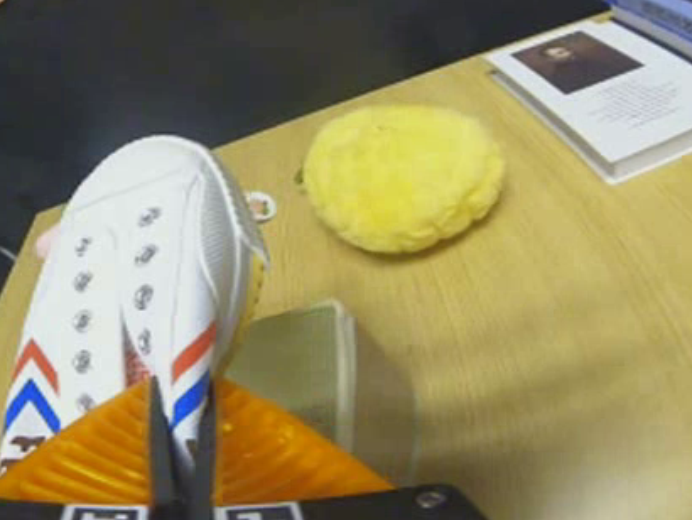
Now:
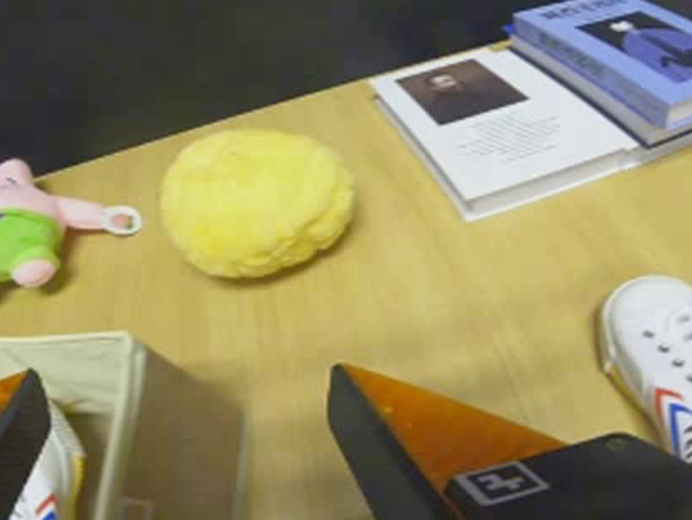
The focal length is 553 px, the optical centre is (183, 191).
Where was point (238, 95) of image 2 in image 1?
[348, 79]
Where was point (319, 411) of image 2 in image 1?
[495, 379]
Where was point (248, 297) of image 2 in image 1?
[406, 273]
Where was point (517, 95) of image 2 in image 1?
[631, 62]
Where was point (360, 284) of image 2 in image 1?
[518, 252]
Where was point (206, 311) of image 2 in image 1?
[364, 289]
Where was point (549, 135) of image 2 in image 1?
[670, 99]
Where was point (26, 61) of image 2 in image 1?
[130, 56]
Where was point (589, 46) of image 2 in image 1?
out of view
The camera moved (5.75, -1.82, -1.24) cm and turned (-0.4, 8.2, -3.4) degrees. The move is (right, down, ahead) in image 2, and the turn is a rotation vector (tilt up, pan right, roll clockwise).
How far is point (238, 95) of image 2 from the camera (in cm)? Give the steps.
Match in image 1: (348, 79)
Lens distortion: too large to triangulate
Depth by eye ~ 79.7 cm
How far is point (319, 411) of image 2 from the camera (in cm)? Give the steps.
Match in image 1: (495, 379)
Lens distortion: too large to triangulate
Depth by eye ~ 32.6 cm
